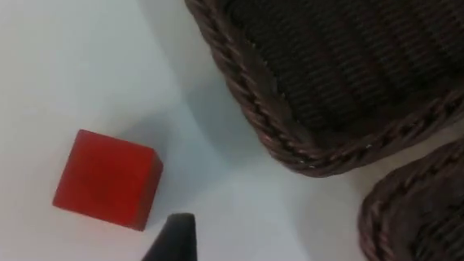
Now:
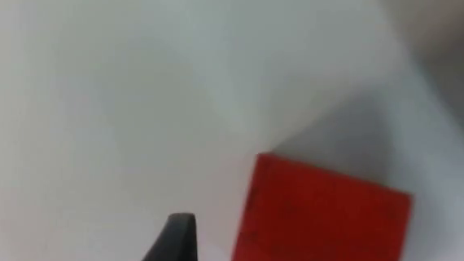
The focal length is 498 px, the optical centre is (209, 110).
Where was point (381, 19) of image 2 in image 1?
[167, 73]
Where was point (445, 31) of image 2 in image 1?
[199, 81]
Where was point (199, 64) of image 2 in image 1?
[61, 93]
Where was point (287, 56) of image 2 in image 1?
[114, 91]
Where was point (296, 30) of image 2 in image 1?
[121, 77]
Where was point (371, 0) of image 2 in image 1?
[162, 63]
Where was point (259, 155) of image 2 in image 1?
[80, 129]
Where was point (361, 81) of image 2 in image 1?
[154, 106]
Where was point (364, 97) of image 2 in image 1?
[155, 115]
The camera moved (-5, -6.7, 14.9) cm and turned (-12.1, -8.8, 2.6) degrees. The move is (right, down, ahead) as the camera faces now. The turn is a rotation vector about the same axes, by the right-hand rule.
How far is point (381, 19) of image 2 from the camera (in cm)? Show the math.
Match in image 1: (167, 73)
Lens distortion: small
With the camera's turn undone = (167, 73) rotated by (12.1, 8.8, -2.6) degrees = (240, -36)
Shift in x = 240 - 381 = -141 px
Pixels from centre = 240 - 209 = 31 px
Depth = (focal length * move right - pixels from centre * move ahead) / shift = (498 * (-5) - 31 * 14.9) / (-141) = (-2490 - 461.9) / (-141) = -2951.9 / (-141) = 20.9 cm
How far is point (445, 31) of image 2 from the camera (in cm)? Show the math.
Match in image 1: (199, 81)
Lens distortion: small
With the camera's turn undone = (199, 81) rotated by (12.1, 8.8, -2.6) degrees = (273, -30)
Shift in x = 273 - 445 = -172 px
Pixels from centre = 273 - 209 = 64 px
Depth = (focal length * move right - pixels from centre * move ahead) / shift = (498 * (-5) - 64 * 14.9) / (-172) = (-2490 - 953.6) / (-172) = -3443.6 / (-172) = 20.0 cm
